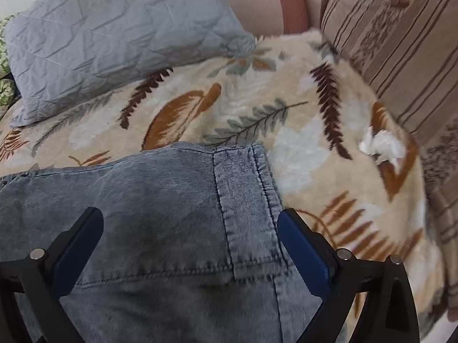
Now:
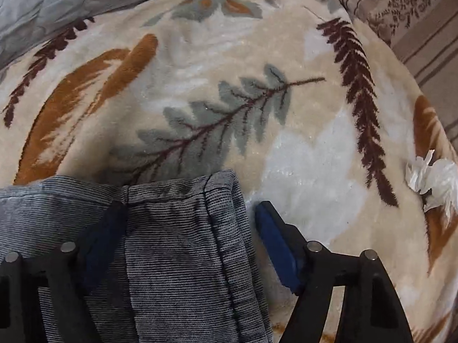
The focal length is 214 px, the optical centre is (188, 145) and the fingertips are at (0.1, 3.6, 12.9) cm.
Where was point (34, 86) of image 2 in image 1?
[141, 107]
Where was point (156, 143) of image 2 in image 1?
[225, 134]
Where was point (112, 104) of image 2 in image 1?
[204, 115]
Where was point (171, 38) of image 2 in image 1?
[227, 85]
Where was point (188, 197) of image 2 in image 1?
[245, 147]
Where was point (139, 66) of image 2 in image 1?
[214, 99]
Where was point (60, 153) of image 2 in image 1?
[172, 140]
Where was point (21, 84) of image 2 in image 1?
[128, 105]
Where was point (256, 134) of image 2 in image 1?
[270, 129]
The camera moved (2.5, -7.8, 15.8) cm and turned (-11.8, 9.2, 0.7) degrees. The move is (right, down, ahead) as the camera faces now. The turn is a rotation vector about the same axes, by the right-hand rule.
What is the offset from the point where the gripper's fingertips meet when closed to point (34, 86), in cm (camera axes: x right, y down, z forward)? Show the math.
Same point in image 1: (141, 107)
Lens distortion: too large to triangulate
Estimated depth ≈ 18.6 cm
Right of the camera ≈ -17.2 cm
Down from the camera ≈ -6.6 cm
Offset = (right, down, depth) - fingertips = (-17.2, -6.6, 18.6) - (0.1, 3.6, 12.9) = (-17.3, -10.2, 5.7) cm
If I closed now, would that point be between the fingertips? no
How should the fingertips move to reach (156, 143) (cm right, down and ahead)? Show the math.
Same point in image 1: (225, 134)
Lens distortion: small
Corrected for the turn = (225, 134) rotated by (11.8, -9.2, -0.7) degrees = (190, 89)
Shift in y = 89 - 143 = -54 px
Pixels from centre = 89 - 145 = -56 px
Depth = (focal length · move down - pixels from centre · move ahead) / shift = (214 · (-7.8) - (-56) · 15.8) / (-54) = (-1669.2 - (-884.8)) / (-54) = -784.4 / (-54) = 14.5 cm
Right of the camera = (x - centre x) · depth / focal length = (156 - 188) · 14.5 / 214 = -2.2 cm
Down from the camera = (y - centre y) · depth / focal length = (143 - 145) · 14.5 / 214 = -0.1 cm
Offset = (right, down, depth) - fingertips = (-2.2, -0.1, 14.5) - (0.1, 3.6, 12.9) = (-2.3, -3.7, 1.6) cm
If I closed now, would that point be between the fingertips? no
